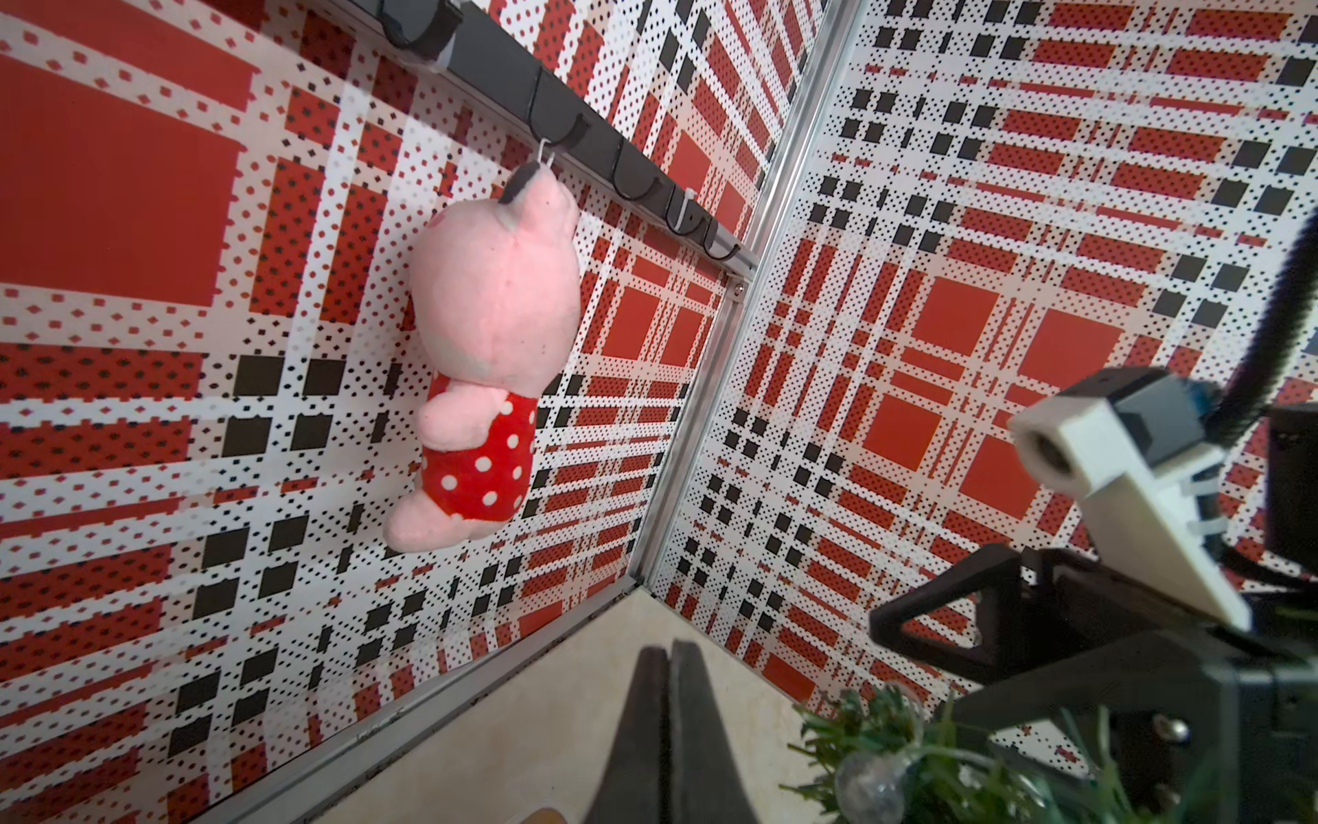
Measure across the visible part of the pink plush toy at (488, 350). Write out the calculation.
Actual size: about 17.5 cm
Edges: (469, 538), (505, 189)
Size in pixels = sqrt((505 - 469)^2 + (538 - 189)^2) = 351 px
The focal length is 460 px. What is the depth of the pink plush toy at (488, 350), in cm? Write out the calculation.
Distance from the camera = focal length * actual size / size in pixels = 460 * 17.5 / 351 = 22.9 cm
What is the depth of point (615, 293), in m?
0.45
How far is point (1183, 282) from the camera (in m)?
0.46
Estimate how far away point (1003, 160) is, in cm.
52.1
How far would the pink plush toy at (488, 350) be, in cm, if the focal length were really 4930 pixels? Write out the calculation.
Distance from the camera = focal length * actual size / size in pixels = 4930 * 17.5 / 351 = 245.8 cm
